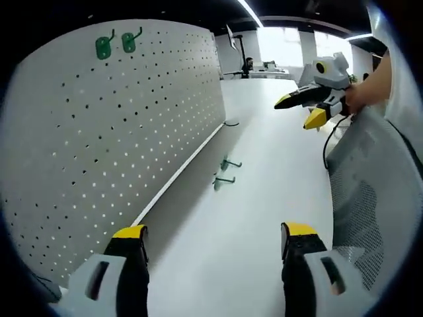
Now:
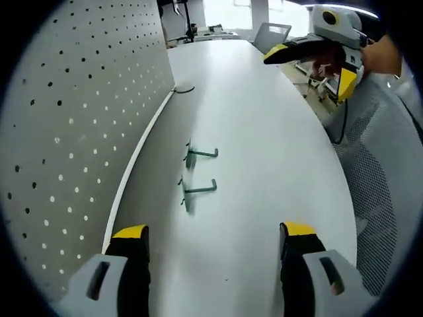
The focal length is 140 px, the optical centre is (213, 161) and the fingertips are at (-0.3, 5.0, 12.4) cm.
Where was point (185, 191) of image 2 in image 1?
[217, 178]
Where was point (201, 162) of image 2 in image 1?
[230, 168]
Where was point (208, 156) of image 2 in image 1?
[235, 165]
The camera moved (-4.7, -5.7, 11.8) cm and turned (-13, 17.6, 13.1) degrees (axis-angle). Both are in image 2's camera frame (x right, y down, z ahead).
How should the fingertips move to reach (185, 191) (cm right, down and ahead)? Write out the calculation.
Match in image 1: (217, 178)
Lens distortion: small
With the camera's turn undone = (217, 178) rotated by (13, -17.6, -13.1) degrees = (173, 150)
Disparity in y = 150 - 191 = -41 px
Pixels from centre = 150 - 161 = -11 px
Depth = (focal length * move down - pixels from centre * move ahead) / disparity = (140 * (-5.7) - (-11) * 11.8) / (-41) = (-798 - (-129.8)) / (-41) = -668.2 / (-41) = 16.3 cm
Right of the camera = (x - centre x) * depth / focal length = (185 - 213) * 16.3 / 140 = -3.3 cm
Down from the camera = (y - centre y) * depth / focal length = (191 - 161) * 16.3 / 140 = 3.5 cm
From the fingertips = (right, down, depth) - fingertips = (-3.3, 3.5, 16.3) - (-0.3, 5.0, 12.4) = (-3.0, -1.5, 3.9) cm
If I closed now, would that point be between the fingertips? no
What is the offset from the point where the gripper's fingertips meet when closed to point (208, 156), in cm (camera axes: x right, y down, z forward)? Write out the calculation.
Match in image 1: (235, 165)
Lens distortion: small
With the camera's turn undone = (235, 165) rotated by (13, -17.6, -13.1) degrees = (188, 133)
Disparity in y = 133 - 156 = -23 px
Pixels from centre = 133 - 161 = -28 px
Depth = (focal length * move down - pixels from centre * move ahead) / disparity = (140 * (-5.7) - (-28) * 11.8) / (-23) = (-798 - (-330.4)) / (-23) = -467.6 / (-23) = 20.3 cm
Right of the camera = (x - centre x) * depth / focal length = (208 - 213) * 20.3 / 140 = -0.7 cm
Down from the camera = (y - centre y) * depth / focal length = (156 - 161) * 20.3 / 140 = -0.7 cm
From the fingertips = (right, down, depth) - fingertips = (-0.7, -0.7, 20.3) - (-0.3, 5.0, 12.4) = (-0.4, -5.7, 7.9) cm
If I closed now, would that point be between the fingertips? no
